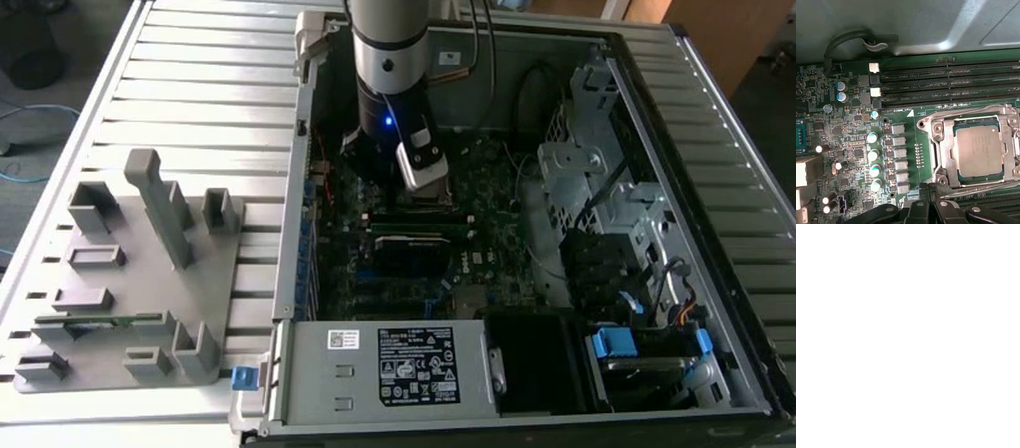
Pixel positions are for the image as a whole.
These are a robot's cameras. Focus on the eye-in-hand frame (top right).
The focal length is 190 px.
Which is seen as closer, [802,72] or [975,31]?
[975,31]

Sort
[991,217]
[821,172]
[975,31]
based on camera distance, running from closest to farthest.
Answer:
1. [991,217]
2. [975,31]
3. [821,172]

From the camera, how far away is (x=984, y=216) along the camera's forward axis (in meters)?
0.089

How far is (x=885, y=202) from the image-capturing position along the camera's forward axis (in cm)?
16.2

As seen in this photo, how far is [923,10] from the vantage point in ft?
0.369

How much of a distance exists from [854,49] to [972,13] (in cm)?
9.3

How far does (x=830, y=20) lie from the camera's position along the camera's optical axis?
11.2cm

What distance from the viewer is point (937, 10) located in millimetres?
114

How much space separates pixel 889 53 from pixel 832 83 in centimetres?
5.8

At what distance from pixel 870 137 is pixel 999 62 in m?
0.135

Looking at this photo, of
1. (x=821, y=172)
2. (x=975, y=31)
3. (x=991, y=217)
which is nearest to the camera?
(x=991, y=217)

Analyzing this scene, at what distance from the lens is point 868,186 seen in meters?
0.163

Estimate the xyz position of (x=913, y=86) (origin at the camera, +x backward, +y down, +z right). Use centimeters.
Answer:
(-16.7, -2.3, 0.5)

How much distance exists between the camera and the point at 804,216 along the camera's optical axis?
145mm

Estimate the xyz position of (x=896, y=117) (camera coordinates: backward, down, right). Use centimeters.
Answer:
(-16.6, 0.5, -1.0)

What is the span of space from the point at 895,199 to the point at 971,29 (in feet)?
0.498

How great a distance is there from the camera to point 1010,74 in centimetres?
16.7

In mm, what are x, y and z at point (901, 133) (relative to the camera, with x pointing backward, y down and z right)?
(-162, 19, -6)

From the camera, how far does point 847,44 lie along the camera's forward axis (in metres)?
0.142

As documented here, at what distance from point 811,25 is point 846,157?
10.6 centimetres

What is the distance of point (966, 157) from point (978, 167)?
0.047 feet

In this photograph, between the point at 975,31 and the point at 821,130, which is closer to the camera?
the point at 975,31
